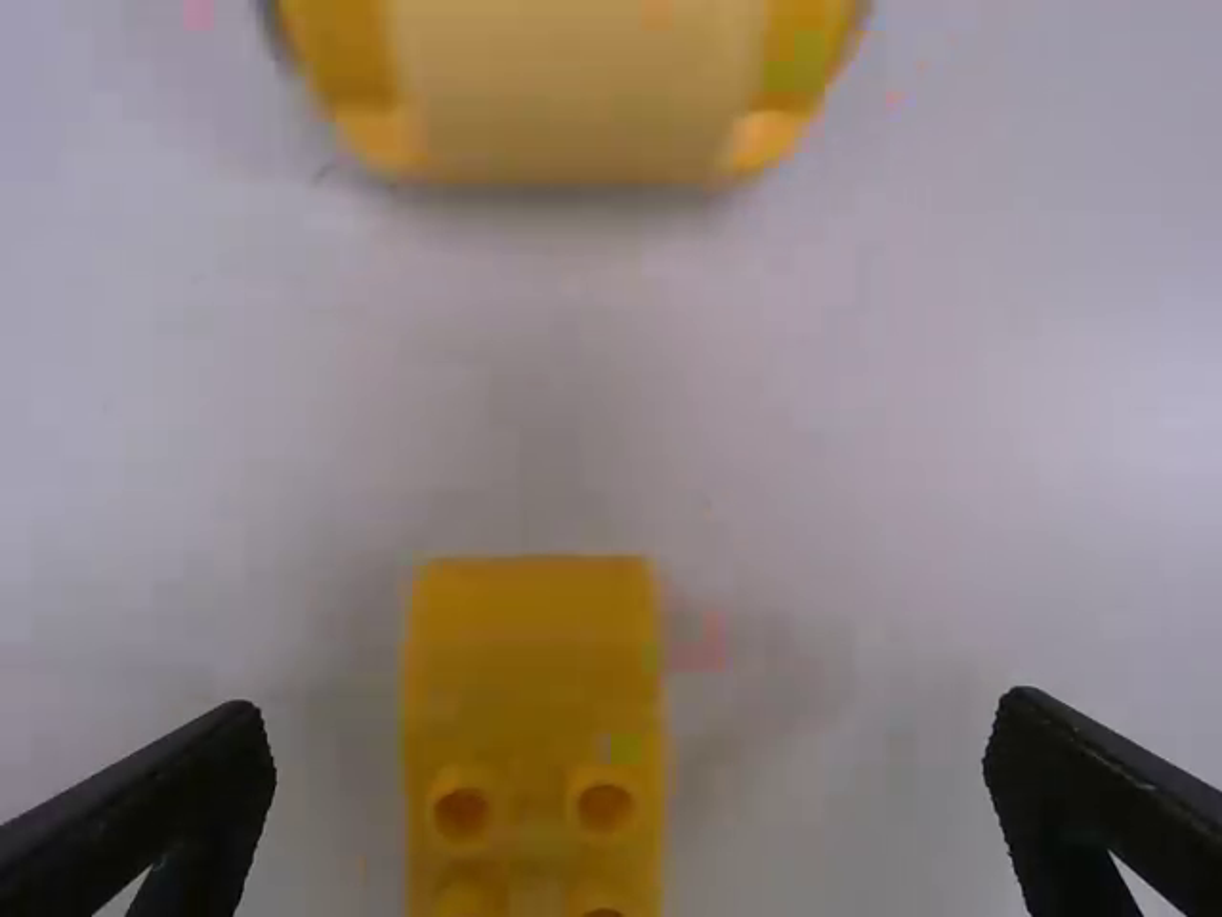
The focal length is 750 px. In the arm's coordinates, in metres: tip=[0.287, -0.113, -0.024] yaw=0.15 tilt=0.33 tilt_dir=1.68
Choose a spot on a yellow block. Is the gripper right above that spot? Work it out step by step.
Yellow block: pixel (539, 667)
Going straight down, the gripper lands at: (631, 736)
Error right in the picture ≈ -0.010 m
Error up in the picture ≈ 0.014 m
Picture right, in the arm's axes = (cos(yaw), sin(yaw)) = (cos(0.15), sin(0.15)) = (0.989, 0.149)
Picture up, in the arm's axes = (-sin(yaw), cos(yaw)) = (-0.149, 0.989)
Move = error right × picture right + error up × picture up = -0.010 × (0.989, 0.149) + 0.014 × (-0.149, 0.989) = (-0.012, 0.012) m
Target = tip + move = (0.287, -0.113) + (-0.012, 0.012) = (0.275, -0.101) m
Distance to move = √((-0.012)² + 0.012²) = 0.017 m
Lined up (within 0.02 m)? 0.017 < 0.02, so yes
